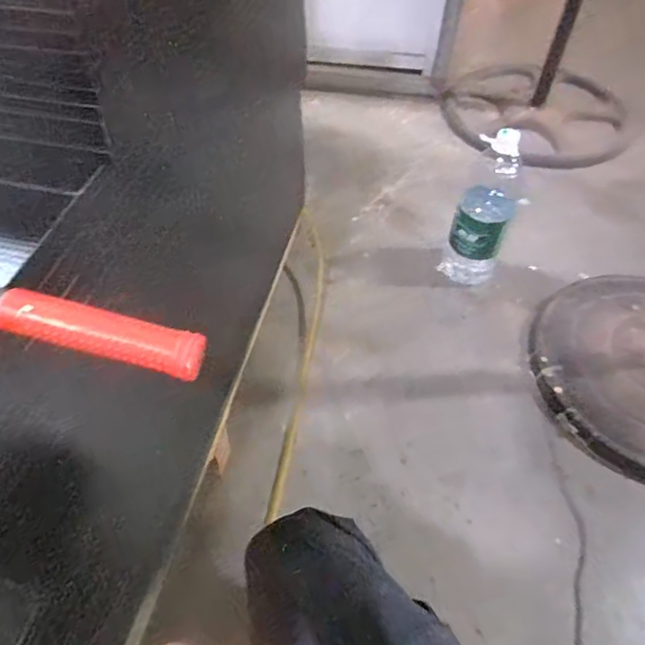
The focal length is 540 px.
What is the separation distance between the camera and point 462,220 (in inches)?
42.12

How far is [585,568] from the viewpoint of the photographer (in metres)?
0.875

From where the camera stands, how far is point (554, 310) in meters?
1.109

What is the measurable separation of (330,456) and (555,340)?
19.14 inches

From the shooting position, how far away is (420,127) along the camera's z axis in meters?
1.593

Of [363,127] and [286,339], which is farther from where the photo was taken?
[363,127]

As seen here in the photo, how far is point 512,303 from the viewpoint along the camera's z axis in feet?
3.816

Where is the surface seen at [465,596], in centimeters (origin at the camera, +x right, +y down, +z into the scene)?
(21.5, 41.7, 88.7)

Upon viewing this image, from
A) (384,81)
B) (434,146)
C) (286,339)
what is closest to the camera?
(286,339)

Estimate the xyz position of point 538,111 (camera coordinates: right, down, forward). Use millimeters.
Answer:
(648, -644, 1659)

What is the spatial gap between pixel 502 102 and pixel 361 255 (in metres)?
0.827

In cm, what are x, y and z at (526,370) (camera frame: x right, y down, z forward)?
(37.1, 8.4, 104.3)

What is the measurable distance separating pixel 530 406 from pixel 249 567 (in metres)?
0.617

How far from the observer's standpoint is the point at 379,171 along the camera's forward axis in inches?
58.33

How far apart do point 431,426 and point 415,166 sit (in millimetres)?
761

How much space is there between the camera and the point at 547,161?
1668mm

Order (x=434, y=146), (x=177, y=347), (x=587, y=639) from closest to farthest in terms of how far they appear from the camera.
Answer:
(x=177, y=347)
(x=587, y=639)
(x=434, y=146)

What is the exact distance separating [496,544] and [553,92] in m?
1.298

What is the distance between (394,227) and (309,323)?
0.370 metres

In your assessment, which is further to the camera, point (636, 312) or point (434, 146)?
point (434, 146)

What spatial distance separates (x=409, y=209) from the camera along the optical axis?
1.359 metres

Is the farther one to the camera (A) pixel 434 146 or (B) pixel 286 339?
(A) pixel 434 146

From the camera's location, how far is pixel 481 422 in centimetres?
97.9
